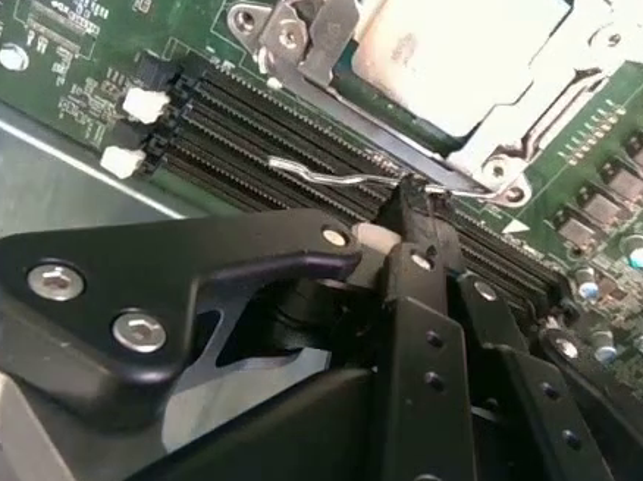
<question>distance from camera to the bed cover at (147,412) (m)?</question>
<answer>The camera can't see the bed cover from here.</answer>
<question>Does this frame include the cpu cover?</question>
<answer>Yes</answer>
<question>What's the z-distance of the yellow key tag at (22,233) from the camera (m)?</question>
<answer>I can't spot any yellow key tag.</answer>
